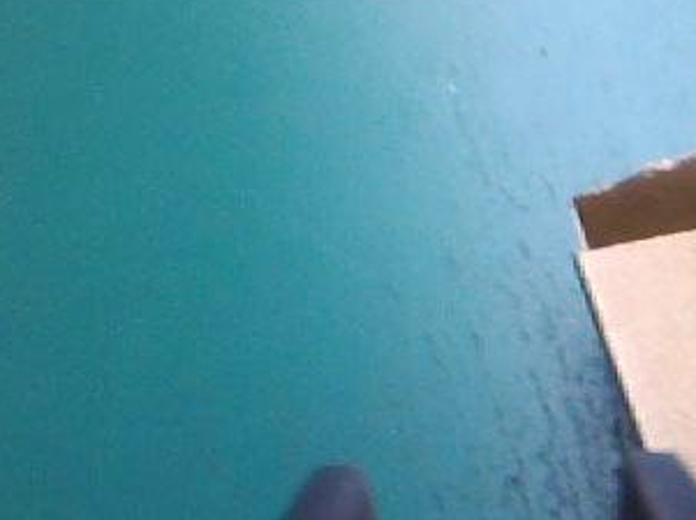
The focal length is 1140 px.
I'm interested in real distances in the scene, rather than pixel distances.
As the crow flies, the spot at pixel column 433, row 340 to the spot at pixel column 352, row 12 is 13.8 cm.
The z-distance from the camera to the spot at pixel column 491, row 278 is 41.3 cm.
The z-distance from the camera to the spot at pixel column 461, row 336 is 41.1 cm.
In this image, the depth of the spot at pixel column 433, row 340 is roughly 41.3 cm.
Seen from the camera, the spot at pixel column 352, row 12 lies at a depth of 45.7 cm.
Measured point to point, the spot at pixel column 461, row 336 and the spot at pixel column 491, row 278 are 2.4 cm apart.
